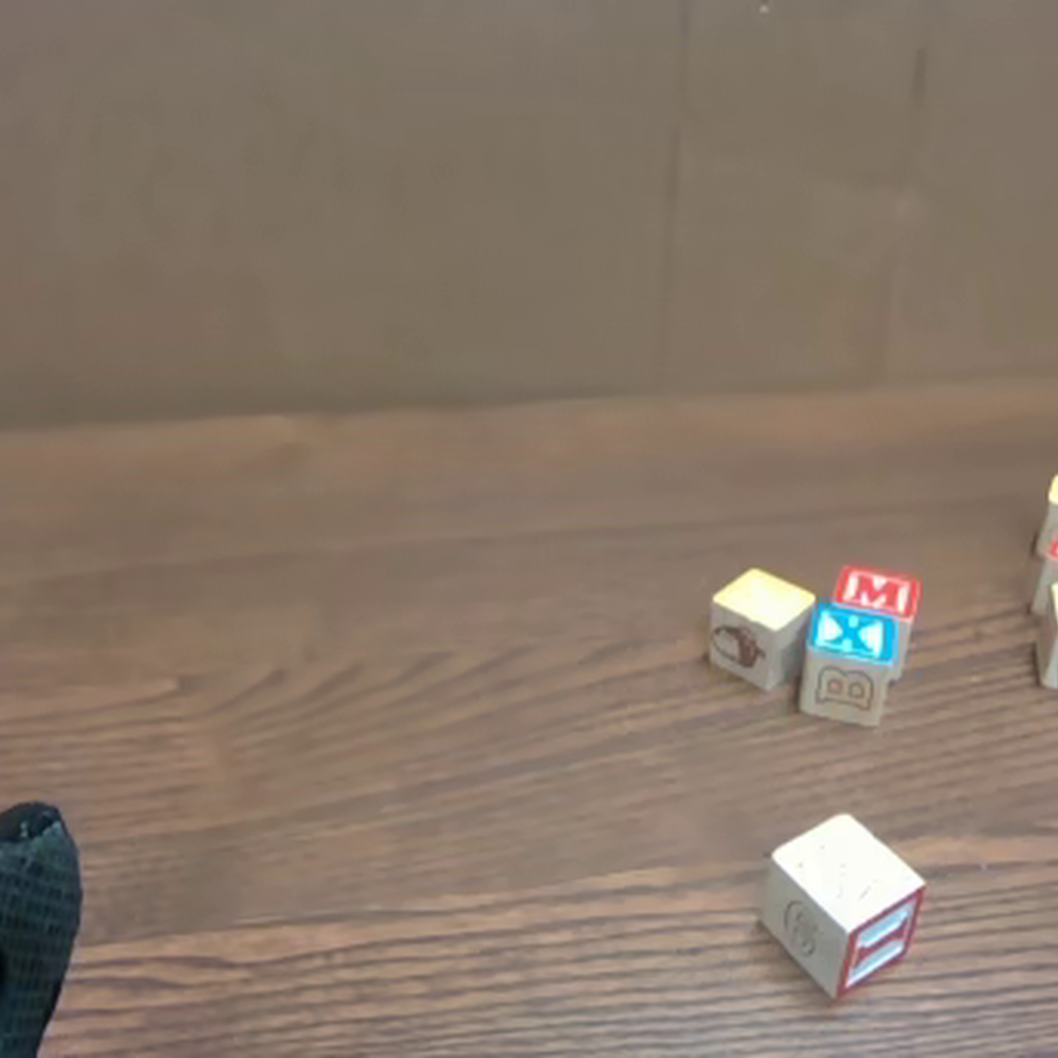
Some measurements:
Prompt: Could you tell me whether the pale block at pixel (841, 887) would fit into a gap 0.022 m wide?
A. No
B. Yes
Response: A

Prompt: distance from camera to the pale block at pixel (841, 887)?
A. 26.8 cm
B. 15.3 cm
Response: A

